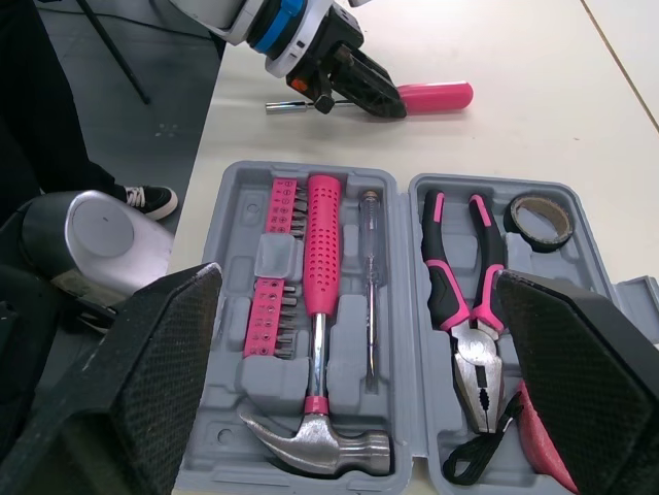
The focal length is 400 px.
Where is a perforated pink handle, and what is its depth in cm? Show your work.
Location: (323, 190)
Endpoints: (305, 245), (338, 246)
Size in the image = √((338 - 305)² + (246 - 245)²) = 33 px
Real size ≈ 2.1 cm
Distance from the camera = focal length × real size / size in the image = 400 × 2.1 / 33 = 25.5 cm
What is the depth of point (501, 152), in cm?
31.8
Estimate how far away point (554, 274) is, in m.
0.25
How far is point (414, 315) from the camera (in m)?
0.23
